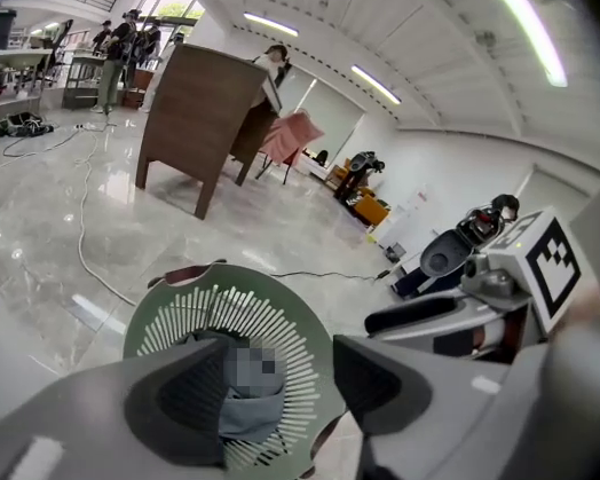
Operator: What is the depth value of the brown wooden desk at 203,115, in m?
Robot: Roughly 0.57 m.
Operator: Which is nearer to us in this shot, pixel 289,197 or pixel 397,115?
Robot: Pixel 289,197.
Operator: How far off is pixel 167,298 from whoever took this picture, in m?
Robot: Roughly 0.23 m.
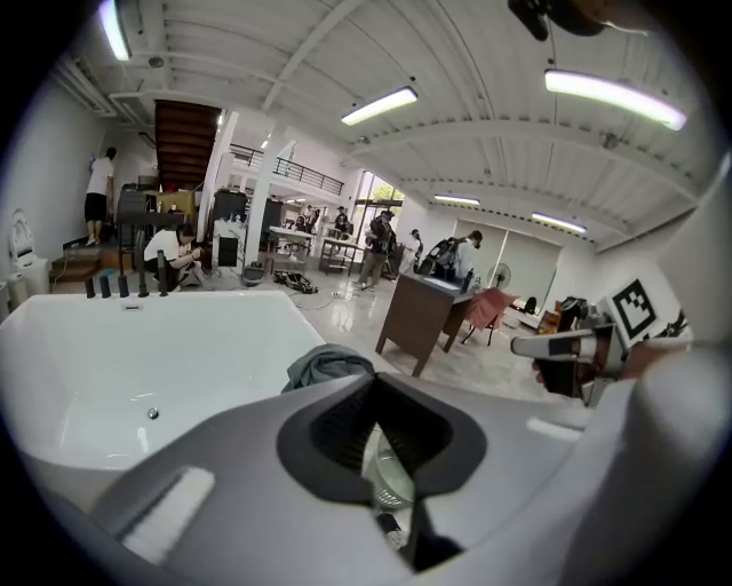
Operator: What is the depth value of pixel 294,341, in m?
Robot: Roughly 0.57 m.
Operator: Which is nearer to us in this shot, pixel 492,203 or the cloth at 326,367?
Robot: The cloth at 326,367.
Operator: How far off is pixel 238,214 from whoever took this picture, in m?
Robot: Roughly 2.19 m.
